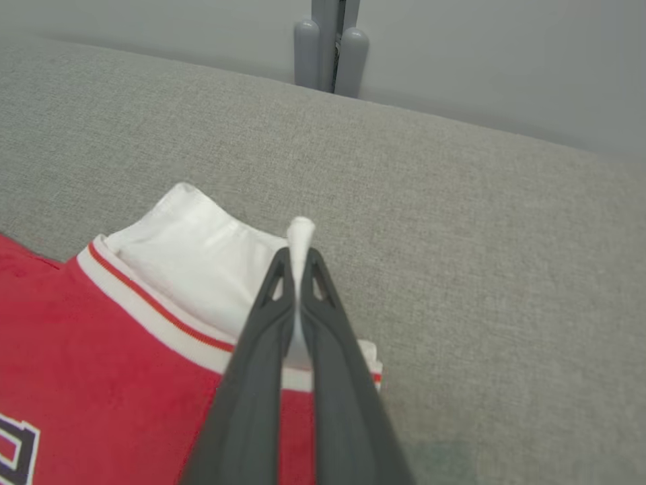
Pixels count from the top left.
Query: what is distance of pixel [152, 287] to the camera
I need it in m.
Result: Roughly 0.153 m from the viewpoint.
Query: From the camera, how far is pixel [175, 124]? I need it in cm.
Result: Pixel [175, 124] sits about 21.4 cm away.
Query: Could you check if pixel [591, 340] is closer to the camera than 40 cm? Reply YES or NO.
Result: YES.
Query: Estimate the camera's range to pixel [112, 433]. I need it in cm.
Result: 13.3 cm.
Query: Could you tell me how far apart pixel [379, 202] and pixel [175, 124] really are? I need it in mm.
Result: Roughly 145 mm in a straight line.
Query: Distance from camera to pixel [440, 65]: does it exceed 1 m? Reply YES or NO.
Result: NO.
